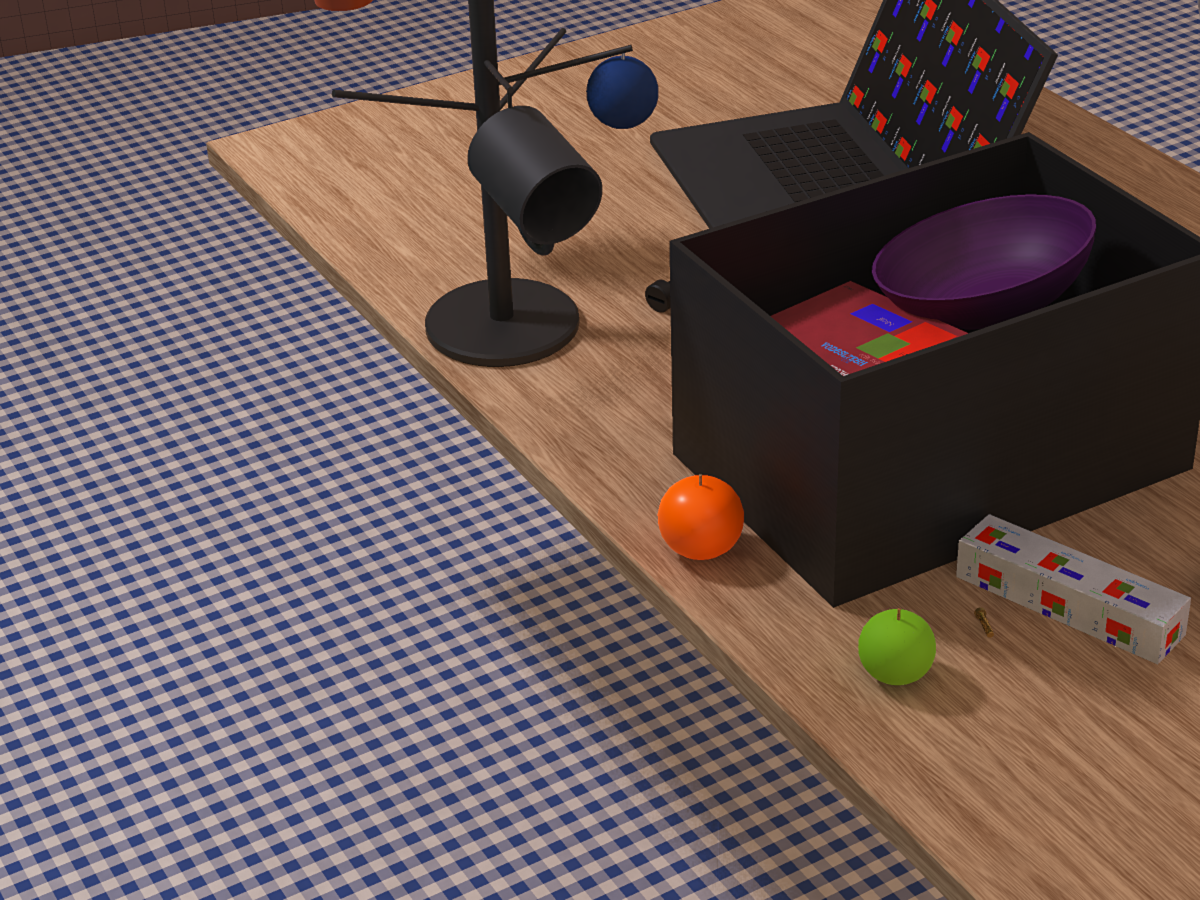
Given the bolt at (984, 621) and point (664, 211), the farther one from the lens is point (664, 211).
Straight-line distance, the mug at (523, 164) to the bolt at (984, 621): 54 cm.
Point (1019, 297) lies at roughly 185 cm from the camera.
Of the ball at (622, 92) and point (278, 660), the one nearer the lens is the ball at (622, 92).
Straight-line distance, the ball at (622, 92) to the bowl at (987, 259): 36 cm.
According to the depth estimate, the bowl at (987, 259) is 200 cm from the camera.
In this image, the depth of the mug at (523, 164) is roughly 191 cm.
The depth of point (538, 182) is 189 cm.
